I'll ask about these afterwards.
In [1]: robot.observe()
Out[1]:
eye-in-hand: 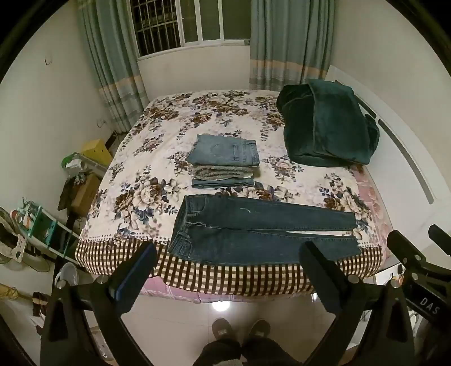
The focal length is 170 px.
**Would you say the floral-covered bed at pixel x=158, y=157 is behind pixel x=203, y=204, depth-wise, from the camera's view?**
Yep

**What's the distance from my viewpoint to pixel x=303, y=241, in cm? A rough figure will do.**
68 cm from the camera.

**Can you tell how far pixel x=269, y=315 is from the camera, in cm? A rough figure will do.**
Approximately 85 cm.

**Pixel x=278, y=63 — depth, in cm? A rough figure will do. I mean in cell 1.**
I'd estimate 139 cm.

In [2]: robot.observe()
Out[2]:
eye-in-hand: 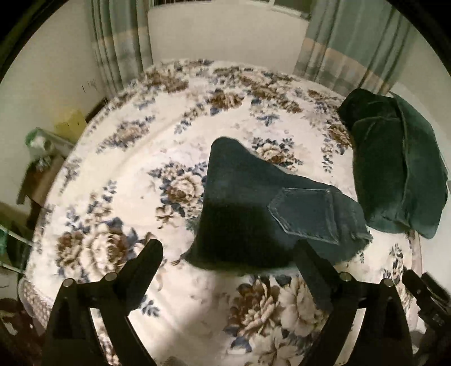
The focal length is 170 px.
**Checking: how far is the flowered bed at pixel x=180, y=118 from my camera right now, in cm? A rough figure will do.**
It's 62 cm away.

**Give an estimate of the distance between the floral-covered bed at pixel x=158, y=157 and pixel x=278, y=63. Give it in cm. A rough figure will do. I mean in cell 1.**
~154 cm

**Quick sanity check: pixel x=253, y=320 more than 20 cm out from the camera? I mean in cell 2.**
Yep

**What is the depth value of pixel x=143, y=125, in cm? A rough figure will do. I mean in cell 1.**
Depth: 129 cm.

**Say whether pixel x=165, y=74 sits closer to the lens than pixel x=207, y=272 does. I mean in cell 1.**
Nope

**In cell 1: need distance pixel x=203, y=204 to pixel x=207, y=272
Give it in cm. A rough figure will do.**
Roughly 31 cm in a straight line.

